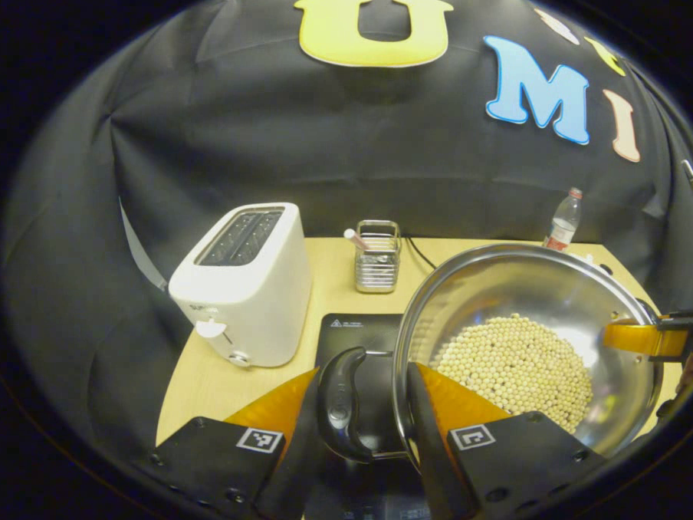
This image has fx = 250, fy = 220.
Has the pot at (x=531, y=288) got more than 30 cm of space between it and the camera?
no
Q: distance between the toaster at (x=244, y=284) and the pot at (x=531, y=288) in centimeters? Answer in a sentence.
They're about 30.5 cm apart.
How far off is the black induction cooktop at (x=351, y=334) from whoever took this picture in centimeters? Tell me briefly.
Approximately 31.9 cm.
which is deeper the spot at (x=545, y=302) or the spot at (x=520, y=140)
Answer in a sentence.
It's the spot at (x=520, y=140).
